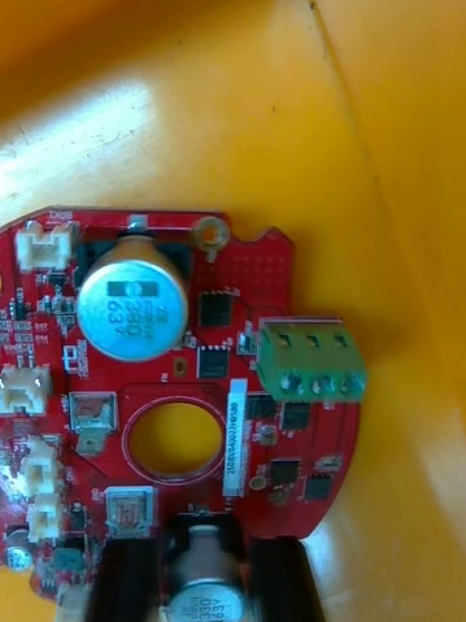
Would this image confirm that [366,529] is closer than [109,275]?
No

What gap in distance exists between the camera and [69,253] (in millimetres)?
85

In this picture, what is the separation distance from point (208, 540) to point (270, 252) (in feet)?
0.192

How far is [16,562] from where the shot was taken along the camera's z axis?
4.21 inches

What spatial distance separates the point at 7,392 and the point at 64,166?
1.70 inches

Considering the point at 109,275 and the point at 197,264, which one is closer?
the point at 109,275

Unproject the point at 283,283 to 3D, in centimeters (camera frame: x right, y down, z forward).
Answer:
(1.0, -0.5, 9.9)

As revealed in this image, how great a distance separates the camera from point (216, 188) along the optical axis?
9.6cm

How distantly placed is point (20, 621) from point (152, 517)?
0.053 m

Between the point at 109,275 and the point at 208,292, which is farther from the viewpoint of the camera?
the point at 208,292

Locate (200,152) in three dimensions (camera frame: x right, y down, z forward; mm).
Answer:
(-6, -29, 94)

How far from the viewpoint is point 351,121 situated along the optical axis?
0.093 meters

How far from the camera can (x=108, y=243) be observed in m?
0.089

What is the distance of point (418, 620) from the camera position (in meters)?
0.122

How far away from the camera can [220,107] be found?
92 millimetres

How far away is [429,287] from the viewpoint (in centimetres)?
10.0
